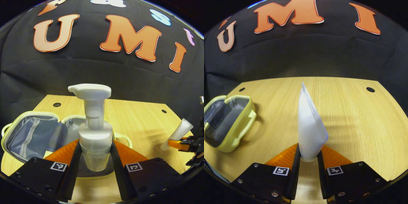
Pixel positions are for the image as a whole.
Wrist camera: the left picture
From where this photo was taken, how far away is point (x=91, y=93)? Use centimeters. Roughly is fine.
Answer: 8
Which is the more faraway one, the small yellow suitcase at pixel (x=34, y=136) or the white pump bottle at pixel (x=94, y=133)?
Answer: small yellow suitcase
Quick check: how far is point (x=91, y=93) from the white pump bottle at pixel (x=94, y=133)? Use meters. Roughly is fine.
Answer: 0.05
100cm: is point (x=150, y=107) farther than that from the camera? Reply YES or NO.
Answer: NO
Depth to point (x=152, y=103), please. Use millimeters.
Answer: 774
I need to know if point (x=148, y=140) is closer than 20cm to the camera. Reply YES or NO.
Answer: NO
